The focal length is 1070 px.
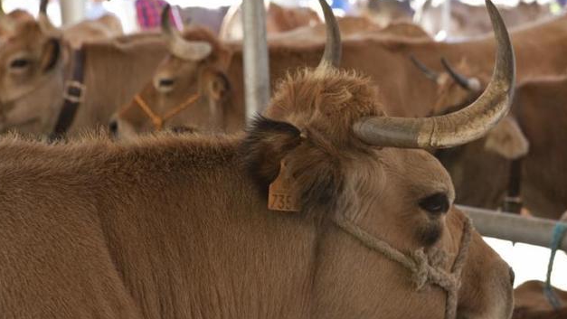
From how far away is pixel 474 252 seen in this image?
2.66m

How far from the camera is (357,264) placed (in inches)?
93.0

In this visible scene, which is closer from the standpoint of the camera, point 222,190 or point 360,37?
point 222,190

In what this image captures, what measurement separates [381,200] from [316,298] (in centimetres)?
26

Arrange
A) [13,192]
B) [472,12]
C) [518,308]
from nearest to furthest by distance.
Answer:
[13,192] → [518,308] → [472,12]

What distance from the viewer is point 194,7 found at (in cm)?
1906

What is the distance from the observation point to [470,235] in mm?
2645

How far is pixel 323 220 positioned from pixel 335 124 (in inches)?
8.5

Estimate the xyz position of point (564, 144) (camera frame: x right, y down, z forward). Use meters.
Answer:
(1.56, -0.09, 5.87)

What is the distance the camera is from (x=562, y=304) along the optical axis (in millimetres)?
3838

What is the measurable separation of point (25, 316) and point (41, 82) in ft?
19.0

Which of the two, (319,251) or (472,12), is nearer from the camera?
(319,251)

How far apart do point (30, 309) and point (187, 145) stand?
1.87 feet

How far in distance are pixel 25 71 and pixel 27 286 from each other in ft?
18.7

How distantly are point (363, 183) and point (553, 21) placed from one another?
5.72m

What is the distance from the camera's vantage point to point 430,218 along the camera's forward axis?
2.46m

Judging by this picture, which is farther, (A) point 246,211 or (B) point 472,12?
(B) point 472,12

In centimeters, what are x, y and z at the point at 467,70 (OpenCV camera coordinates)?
(107, -52, 622)

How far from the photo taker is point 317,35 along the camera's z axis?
9.14m

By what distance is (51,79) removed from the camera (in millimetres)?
7664

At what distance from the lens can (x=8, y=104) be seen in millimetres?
7465

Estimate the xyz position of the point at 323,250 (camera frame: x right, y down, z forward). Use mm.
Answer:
(88, 203, 2358)

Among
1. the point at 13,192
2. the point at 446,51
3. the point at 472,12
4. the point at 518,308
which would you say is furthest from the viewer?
the point at 472,12
